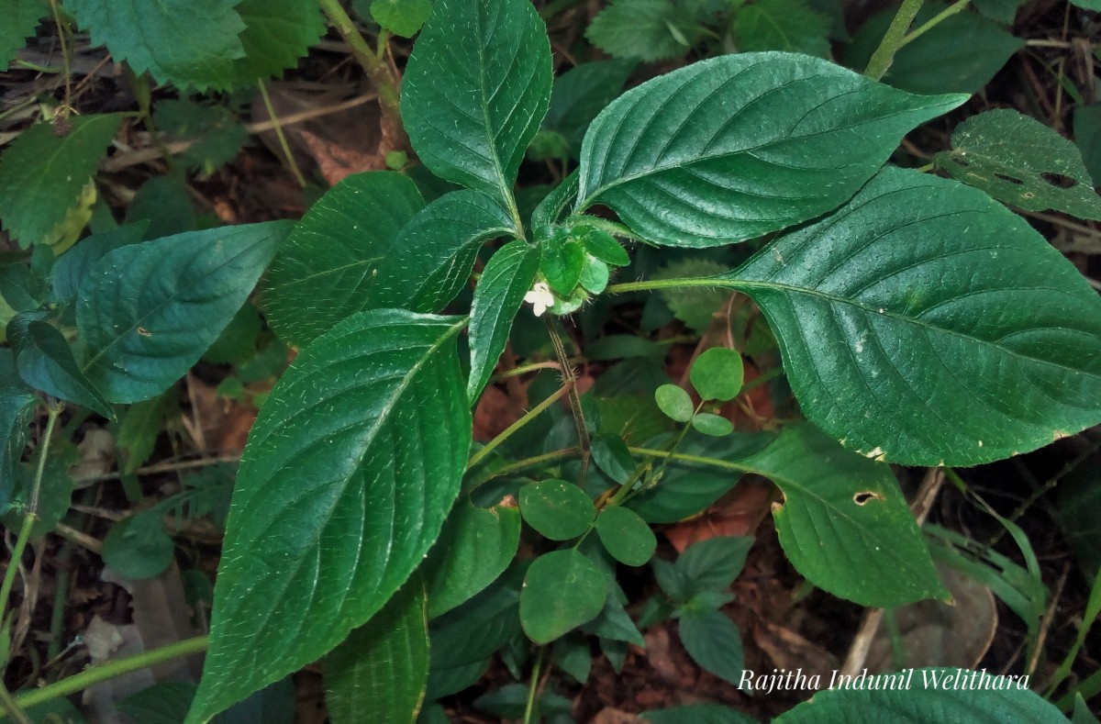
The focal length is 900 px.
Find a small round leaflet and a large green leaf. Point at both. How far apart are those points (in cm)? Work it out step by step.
Small round leaflet: pixel (556, 508), depth: about 26.7 cm
Large green leaf: pixel (336, 494), depth: about 20.2 cm
Offset in the image plane: about 5.2 cm
Depth offset = 26.7 - 20.2 = 6.5 cm
Total distance = sqrt(offset in the image plane^2 + depth offset^2) = sqrt(5.2^2 + 6.5^2) = 8.3 cm
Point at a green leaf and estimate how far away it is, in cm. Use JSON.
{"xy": [743, 145], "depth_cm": 22.5}
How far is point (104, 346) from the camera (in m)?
0.270
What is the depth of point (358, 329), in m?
0.215
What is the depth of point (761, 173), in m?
0.223
